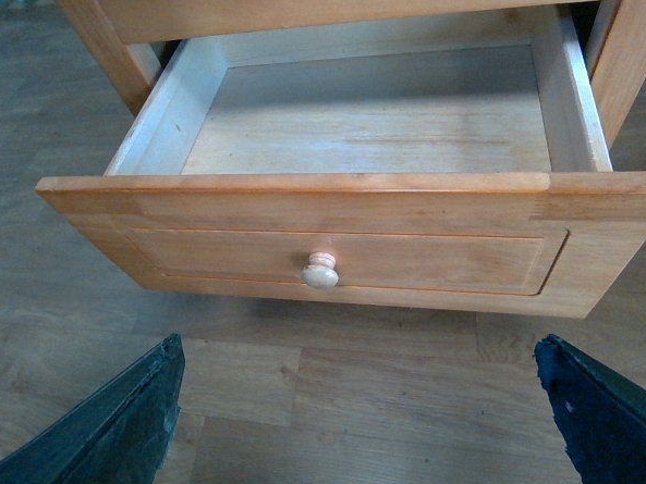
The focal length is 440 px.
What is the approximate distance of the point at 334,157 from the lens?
400 millimetres

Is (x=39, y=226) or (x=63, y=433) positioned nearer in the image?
(x=63, y=433)

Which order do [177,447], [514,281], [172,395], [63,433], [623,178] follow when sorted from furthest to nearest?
[177,447] → [514,281] → [623,178] → [172,395] → [63,433]

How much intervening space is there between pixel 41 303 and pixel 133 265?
0.555 meters

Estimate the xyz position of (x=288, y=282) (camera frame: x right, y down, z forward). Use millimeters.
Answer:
(-27, 31, 337)

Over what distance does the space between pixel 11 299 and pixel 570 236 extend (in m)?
0.917

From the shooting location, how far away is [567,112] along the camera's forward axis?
30.9cm

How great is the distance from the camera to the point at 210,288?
374 millimetres

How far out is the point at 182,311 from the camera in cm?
70.3

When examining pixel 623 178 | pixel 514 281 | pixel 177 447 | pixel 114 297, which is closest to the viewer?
pixel 623 178

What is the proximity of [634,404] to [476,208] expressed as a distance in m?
0.160

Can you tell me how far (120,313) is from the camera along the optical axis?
727mm

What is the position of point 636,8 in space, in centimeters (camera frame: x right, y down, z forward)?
(20.1, -15.0, 28.0)

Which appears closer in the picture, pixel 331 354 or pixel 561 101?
pixel 561 101

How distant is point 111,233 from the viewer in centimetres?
31.4

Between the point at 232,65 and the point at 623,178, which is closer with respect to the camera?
the point at 623,178

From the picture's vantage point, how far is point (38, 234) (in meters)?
0.883

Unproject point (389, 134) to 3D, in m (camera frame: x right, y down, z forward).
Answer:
(0.061, -0.100, 0.403)

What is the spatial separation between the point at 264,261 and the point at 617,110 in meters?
0.305

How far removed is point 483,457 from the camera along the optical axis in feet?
1.668

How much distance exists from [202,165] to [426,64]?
0.249 meters

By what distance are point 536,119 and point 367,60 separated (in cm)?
18.7

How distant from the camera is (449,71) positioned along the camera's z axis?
1.418ft
